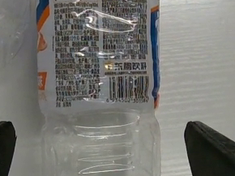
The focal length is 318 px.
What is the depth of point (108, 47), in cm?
14.7
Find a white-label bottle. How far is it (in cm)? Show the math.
Position in the image: (96, 56)
Opposite edges: (38, 67), (159, 66)
Apparent size = sqrt((159 - 38)**2 + (67 - 66)**2) = 121 px
Real size ~ 6.0 cm
Distance from the camera = focal length * real size / apparent size = 318 * 6.0 / 121 = 15.8 cm
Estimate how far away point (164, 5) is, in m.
0.217
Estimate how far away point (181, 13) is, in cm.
21.9
